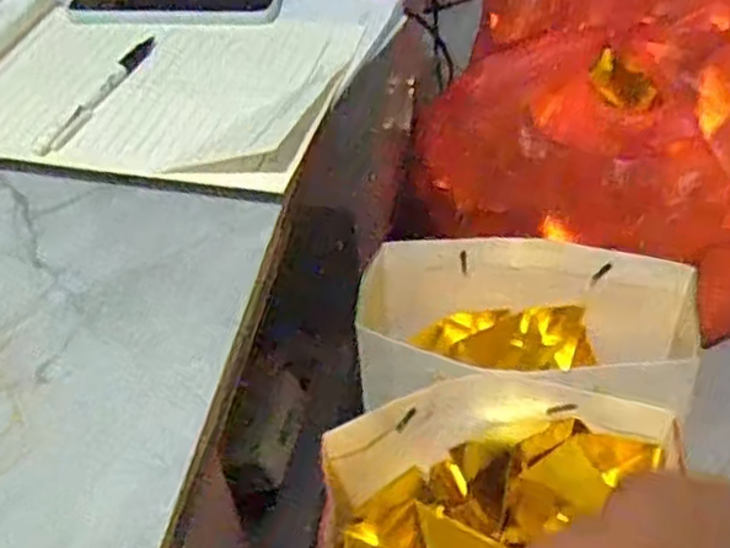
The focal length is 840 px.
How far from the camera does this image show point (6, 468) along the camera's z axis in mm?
366

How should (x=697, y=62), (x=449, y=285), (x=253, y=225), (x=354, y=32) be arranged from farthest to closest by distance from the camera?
(x=697, y=62)
(x=449, y=285)
(x=354, y=32)
(x=253, y=225)

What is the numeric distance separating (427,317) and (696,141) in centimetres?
36.9

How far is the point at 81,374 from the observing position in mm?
405

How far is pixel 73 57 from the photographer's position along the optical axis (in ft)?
1.98

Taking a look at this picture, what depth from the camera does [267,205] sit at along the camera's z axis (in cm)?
48.1

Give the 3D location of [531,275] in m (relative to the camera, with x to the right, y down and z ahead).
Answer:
(0.147, 0.002, 0.744)

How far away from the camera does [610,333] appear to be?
747 millimetres

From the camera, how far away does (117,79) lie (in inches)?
21.90

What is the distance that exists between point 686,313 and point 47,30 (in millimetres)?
564

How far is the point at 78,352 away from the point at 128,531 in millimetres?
105

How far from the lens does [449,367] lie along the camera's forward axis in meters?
0.63

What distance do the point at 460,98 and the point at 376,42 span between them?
47.4cm

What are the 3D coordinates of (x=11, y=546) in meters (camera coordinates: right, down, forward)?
(-0.146, 0.113, 0.343)

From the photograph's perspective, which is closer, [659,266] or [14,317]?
[14,317]

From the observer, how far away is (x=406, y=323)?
2.646 feet

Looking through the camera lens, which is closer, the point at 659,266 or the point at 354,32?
the point at 354,32

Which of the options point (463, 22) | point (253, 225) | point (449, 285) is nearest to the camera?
point (253, 225)

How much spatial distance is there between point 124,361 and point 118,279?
66 mm

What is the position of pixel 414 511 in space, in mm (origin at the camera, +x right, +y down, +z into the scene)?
(32, 152, 540)

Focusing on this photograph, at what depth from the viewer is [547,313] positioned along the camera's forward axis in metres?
0.74

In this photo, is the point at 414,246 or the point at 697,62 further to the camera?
the point at 697,62

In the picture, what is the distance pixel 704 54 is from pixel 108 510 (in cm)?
92.0
